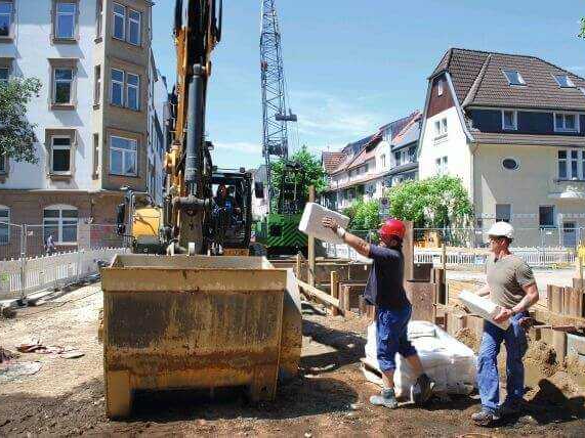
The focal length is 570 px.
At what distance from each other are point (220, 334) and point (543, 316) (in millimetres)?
4236

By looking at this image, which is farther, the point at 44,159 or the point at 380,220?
the point at 380,220

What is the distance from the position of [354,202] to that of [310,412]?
51297 millimetres

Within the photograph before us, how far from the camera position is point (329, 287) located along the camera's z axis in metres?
13.0

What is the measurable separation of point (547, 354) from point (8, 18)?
28442mm

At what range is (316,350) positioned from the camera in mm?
7863

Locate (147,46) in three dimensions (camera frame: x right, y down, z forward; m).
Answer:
(-7.24, -8.59, 28.37)

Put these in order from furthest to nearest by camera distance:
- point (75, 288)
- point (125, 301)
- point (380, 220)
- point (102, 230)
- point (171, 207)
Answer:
1. point (380, 220)
2. point (102, 230)
3. point (75, 288)
4. point (171, 207)
5. point (125, 301)

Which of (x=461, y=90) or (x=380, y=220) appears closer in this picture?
(x=461, y=90)

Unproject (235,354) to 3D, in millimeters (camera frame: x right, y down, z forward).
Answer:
(-515, 1220, 5113)

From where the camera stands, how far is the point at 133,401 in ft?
17.1

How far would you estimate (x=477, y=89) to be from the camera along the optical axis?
112ft

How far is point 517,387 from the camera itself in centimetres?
512

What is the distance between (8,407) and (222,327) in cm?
231

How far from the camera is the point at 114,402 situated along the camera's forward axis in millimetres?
4924

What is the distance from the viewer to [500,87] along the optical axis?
3477cm

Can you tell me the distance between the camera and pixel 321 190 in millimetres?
42162

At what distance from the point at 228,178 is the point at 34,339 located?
4582 mm

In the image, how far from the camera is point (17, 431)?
15.9 ft

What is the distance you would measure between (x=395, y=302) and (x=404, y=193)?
29.1 m

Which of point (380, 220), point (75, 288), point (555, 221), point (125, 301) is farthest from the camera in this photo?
point (380, 220)

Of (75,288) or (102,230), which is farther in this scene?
(102,230)

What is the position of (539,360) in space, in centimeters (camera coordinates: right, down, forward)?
(269, 155, 616)
